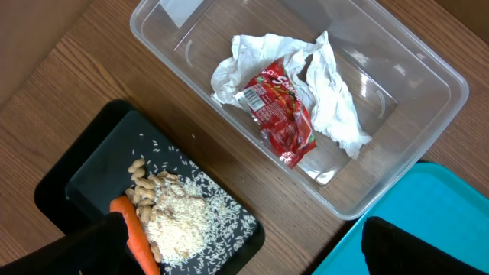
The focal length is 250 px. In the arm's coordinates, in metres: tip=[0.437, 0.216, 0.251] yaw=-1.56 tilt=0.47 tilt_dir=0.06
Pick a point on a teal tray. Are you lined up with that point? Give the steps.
Teal tray: at (432, 205)
Where the gripper would land: (249, 165)
Error right in the image ≈ 0.247 m
Error up in the image ≈ -0.052 m
Image right, in the arm's axes = (cos(yaw), sin(yaw)) = (cos(-1.56), sin(-1.56)) = (0.011, -1.000)
Image up, in the arm's axes = (-sin(yaw), cos(yaw)) = (1.000, 0.011)
Move = error right · image right + error up · image up = 0.247 · (0.011, -1.000) + (-0.052) · (1.000, 0.011) = (-0.049, -0.248) m
New position = tip + move = (0.437, 0.216) + (-0.049, -0.248) = (0.388, -0.032) m
Length of the move = √((-0.049)² + (-0.248)²) = 0.253 m
Lined up (within 0.02 m)? 0.253 ≥ 0.02, so no
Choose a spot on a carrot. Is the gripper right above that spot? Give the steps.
Carrot: at (121, 205)
Where the gripper would land: (249, 165)
Error right in the image ≈ -0.173 m
Error up in the image ≈ -0.054 m
Image right, in the arm's axes = (cos(yaw), sin(yaw)) = (cos(-1.56), sin(-1.56)) = (0.011, -1.000)
Image up, in the arm's axes = (-sin(yaw), cos(yaw)) = (1.000, 0.011)
Move = error right · image right + error up · image up = -0.173 · (0.011, -1.000) + (-0.054) · (1.000, 0.011) = (-0.056, 0.172) m
New position = tip + move = (0.437, 0.216) + (-0.056, 0.172) = (0.381, 0.388) m
Length of the move = √((-0.056)² + 0.172²) = 0.181 m
Lined up (within 0.02 m)? 0.181 ≥ 0.02, so no
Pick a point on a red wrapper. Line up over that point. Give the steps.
Red wrapper: at (269, 94)
Where the gripper would land: (249, 165)
Error right in the image ≈ 0.023 m
Error up in the image ≈ 0.090 m
Image right, in the arm's axes = (cos(yaw), sin(yaw)) = (cos(-1.56), sin(-1.56)) = (0.011, -1.000)
Image up, in the arm's axes = (-sin(yaw), cos(yaw)) = (1.000, 0.011)
Move = error right · image right + error up · image up = 0.023 · (0.011, -1.000) + 0.090 · (1.000, 0.011) = (0.090, -0.022) m
New position = tip + move = (0.437, 0.216) + (0.090, -0.022) = (0.527, 0.194) m
Length of the move = √(0.090² + (-0.022)²) = 0.093 m
Already lined up (within 0.02 m)? 0.093 ≥ 0.02, so no
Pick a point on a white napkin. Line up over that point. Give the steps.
White napkin: at (325, 95)
Where the gripper would land: (249, 165)
Error right in the image ≈ 0.095 m
Error up in the image ≈ 0.092 m
Image right, in the arm's axes = (cos(yaw), sin(yaw)) = (cos(-1.56), sin(-1.56)) = (0.011, -1.000)
Image up, in the arm's axes = (-sin(yaw), cos(yaw)) = (1.000, 0.011)
Move = error right · image right + error up · image up = 0.095 · (0.011, -1.000) + 0.092 · (1.000, 0.011) = (0.093, -0.094) m
New position = tip + move = (0.437, 0.216) + (0.093, -0.094) = (0.530, 0.122) m
Length of the move = √(0.093² + (-0.094)²) = 0.132 m
Already lined up (within 0.02 m)? 0.132 ≥ 0.02, so no
